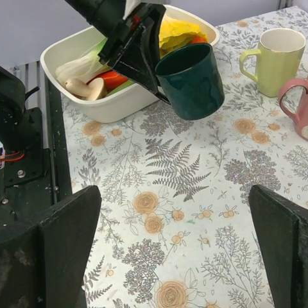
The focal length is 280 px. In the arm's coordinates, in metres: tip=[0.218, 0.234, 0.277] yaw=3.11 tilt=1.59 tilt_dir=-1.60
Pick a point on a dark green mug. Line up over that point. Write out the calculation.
Dark green mug: at (190, 77)
Where the gripper would land: (191, 307)
Offset right in the picture ≈ 0.013 m
Offset up in the picture ≈ 0.237 m
Picture right, in the arm's axes = (cos(yaw), sin(yaw)) = (cos(3.11), sin(3.11)) = (-1.000, 0.032)
Picture up, in the arm's axes = (-sin(yaw), cos(yaw)) = (-0.032, -1.000)
Move = offset right × picture right + offset up × picture up = 0.013 × (-1.000, 0.032) + 0.237 × (-0.032, -1.000) = (-0.021, -0.237) m
New position = tip + move = (0.218, 0.234) + (-0.021, -0.237) = (0.197, -0.003) m
Distance to move = √((-0.021)² + (-0.237)²) = 0.238 m
Lined up before moving (within 0.02 m)? 0.238 ≥ 0.02, so no
